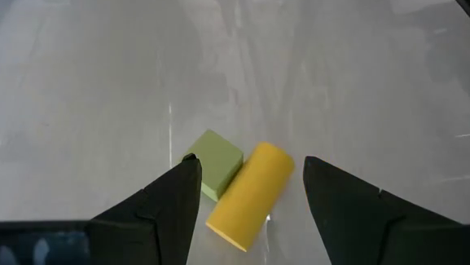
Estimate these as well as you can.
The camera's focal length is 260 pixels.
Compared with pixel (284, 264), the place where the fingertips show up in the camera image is higher.
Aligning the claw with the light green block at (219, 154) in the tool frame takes 16 mm left and 20 mm down.
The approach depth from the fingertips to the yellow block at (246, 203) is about 31 mm.
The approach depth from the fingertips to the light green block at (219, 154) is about 50 mm.
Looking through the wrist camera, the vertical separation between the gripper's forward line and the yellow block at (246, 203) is 42 mm down.
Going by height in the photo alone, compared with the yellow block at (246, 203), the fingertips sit higher.
